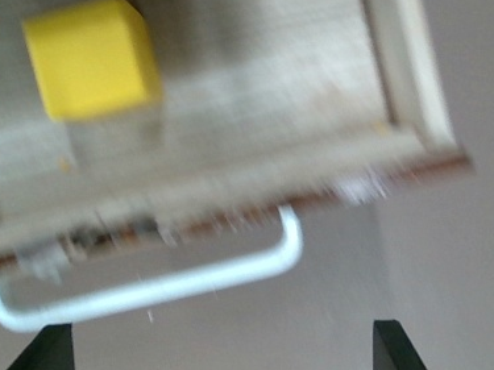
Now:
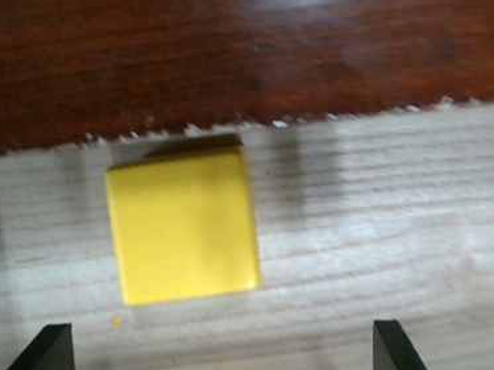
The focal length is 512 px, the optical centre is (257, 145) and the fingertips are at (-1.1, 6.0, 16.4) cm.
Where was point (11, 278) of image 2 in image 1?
out of view
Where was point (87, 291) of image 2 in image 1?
[38, 147]
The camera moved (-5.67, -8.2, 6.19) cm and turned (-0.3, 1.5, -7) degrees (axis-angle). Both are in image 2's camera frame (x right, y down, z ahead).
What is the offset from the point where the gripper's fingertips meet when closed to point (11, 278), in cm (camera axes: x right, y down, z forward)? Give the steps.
Match in image 1: out of view, so can't triangulate
Depth ≈ 22.6 cm
Right of the camera = (x - centre x) * depth / focal length = (11 - 257) * 22.6 / 512 = -10.9 cm
Down from the camera = (y - centre y) * depth / focal length = (278 - 145) * 22.6 / 512 = 5.9 cm
Offset = (right, down, depth) - fingertips = (-10.9, 5.9, 22.6) - (-1.1, 6.0, 16.4) = (-9.8, -0.1, 6.2) cm
Is that point where the fingertips would close? no
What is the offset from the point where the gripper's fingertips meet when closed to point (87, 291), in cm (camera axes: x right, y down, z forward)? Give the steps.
Match in image 1: (38, 147)
Lens distortion: small
Without the rotation = (38, 147) rotated by (0.3, -1.5, 7) degrees = (24, 116)
Disparity in y = 116 - 291 = -175 px
Pixels from centre = 116 - 145 = -29 px
Depth = (focal length * move down - pixels from centre * move ahead) / disparity = (512 * (-8.2) - (-29) * 6.19) / (-175) = (-4198.4 - (-179.51)) / (-175) = -4018.89 / (-175) = 23.0 cm
Right of the camera = (x - centre x) * depth / focal length = (87 - 257) * 23.0 / 512 = -7.6 cm
Down from the camera = (y - centre y) * depth / focal length = (291 - 145) * 23.0 / 512 = 6.6 cm
Offset = (right, down, depth) - fingertips = (-7.6, 6.6, 23.0) - (-1.1, 6.0, 16.4) = (-6.5, 0.6, 6.6) cm
Is that point where the fingertips would close? no
